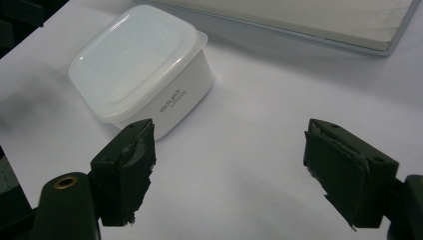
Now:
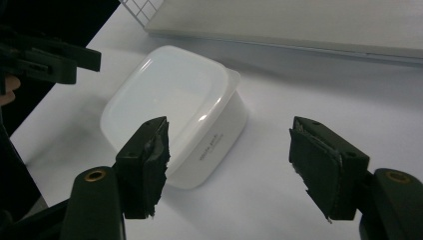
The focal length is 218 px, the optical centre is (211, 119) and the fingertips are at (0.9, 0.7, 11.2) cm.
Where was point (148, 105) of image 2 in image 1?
[118, 57]
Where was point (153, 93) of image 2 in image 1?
[124, 46]
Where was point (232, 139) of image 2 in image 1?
[196, 99]
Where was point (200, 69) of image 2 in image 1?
[171, 28]
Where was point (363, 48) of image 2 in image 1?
[324, 33]
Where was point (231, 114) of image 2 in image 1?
[196, 73]
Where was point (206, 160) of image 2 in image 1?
[166, 113]
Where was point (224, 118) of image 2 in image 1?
[189, 76]
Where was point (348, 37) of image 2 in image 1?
[311, 21]
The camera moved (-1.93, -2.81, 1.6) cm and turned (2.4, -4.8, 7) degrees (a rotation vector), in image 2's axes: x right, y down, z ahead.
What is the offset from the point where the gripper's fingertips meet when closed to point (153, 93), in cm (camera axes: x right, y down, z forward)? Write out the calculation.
In image 1: (124, 46)
Lens distortion: small
With the camera's turn undone = (124, 46) rotated by (-2.4, 4.8, -7) degrees = (138, 68)
Parallax in y = 68 - 93 = -25 px
Pixels from centre = 68 - 119 = -51 px
Depth = (focal length * move down - pixels from centre * move ahead) / parallax = (218 * (-2.81) - (-51) * 1.6) / (-25) = (-612.58 - (-81.6)) / (-25) = -530.98 / (-25) = 21.2 cm
Right of the camera = (x - centre x) * depth / focal length = (153 - 211) * 21.2 / 218 = -5.6 cm
Down from the camera = (y - centre y) * depth / focal length = (93 - 119) * 21.2 / 218 = -2.5 cm
Offset = (right, down, depth) - fingertips = (-5.6, -2.5, 21.2) - (0.9, 0.7, 11.2) = (-6.5, -3.2, 10.0) cm
Between the fingers? no
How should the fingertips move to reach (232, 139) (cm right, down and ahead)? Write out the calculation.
In image 1: (196, 99)
Lens distortion: small
With the camera's turn undone = (196, 99) rotated by (-2.4, 4.8, -7) degrees = (213, 109)
Parallax in y = 109 - 139 = -30 px
Pixels from centre = 109 - 119 = -10 px
Depth = (focal length * move down - pixels from centre * move ahead) / parallax = (218 * (-2.81) - (-10) * 1.6) / (-30) = (-612.58 - (-16)) / (-30) = -596.58 / (-30) = 19.9 cm
Right of the camera = (x - centre x) * depth / focal length = (232 - 211) * 19.9 / 218 = 1.9 cm
Down from the camera = (y - centre y) * depth / focal length = (139 - 119) * 19.9 / 218 = 1.8 cm
Offset = (right, down, depth) - fingertips = (1.9, 1.8, 19.9) - (0.9, 0.7, 11.2) = (1.0, 1.1, 8.7) cm
Between the fingers? no
